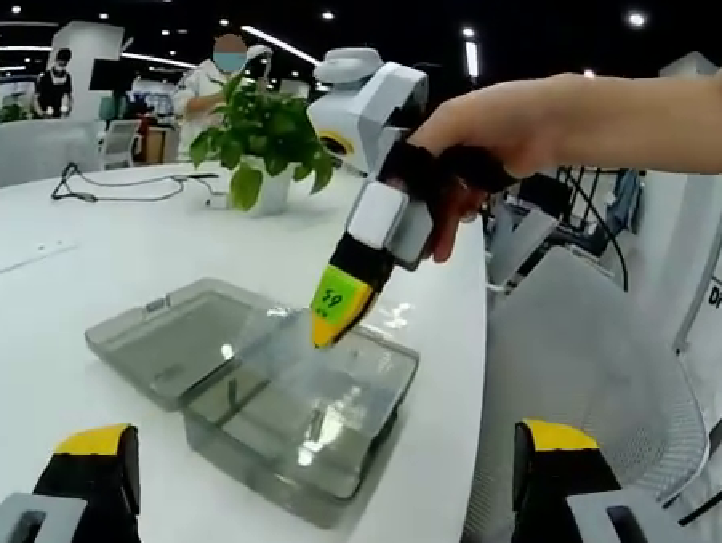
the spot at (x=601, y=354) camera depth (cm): 24.8
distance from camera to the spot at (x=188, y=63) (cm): 415.4
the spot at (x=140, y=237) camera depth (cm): 45.4
